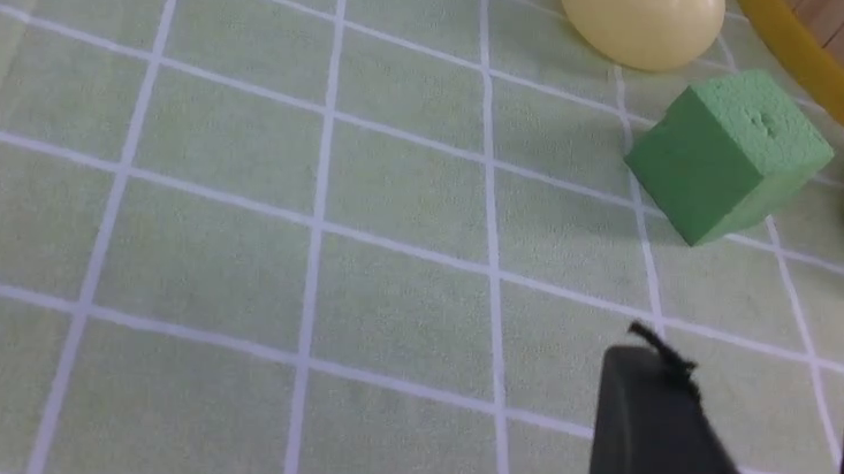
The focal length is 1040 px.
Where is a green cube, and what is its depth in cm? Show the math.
Pixel: (731, 151)
Endpoints: (660, 206), (791, 100)
Size in the image = √((791 - 660)² + (206 - 100)²) = 169 px
Real size ≈ 4.8 cm
Distance from the camera = focal length × real size / size in the image = 1040 × 4.8 / 169 = 29.5 cm
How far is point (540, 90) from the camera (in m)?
0.32
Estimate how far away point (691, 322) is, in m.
0.28
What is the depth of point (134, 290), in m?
0.22
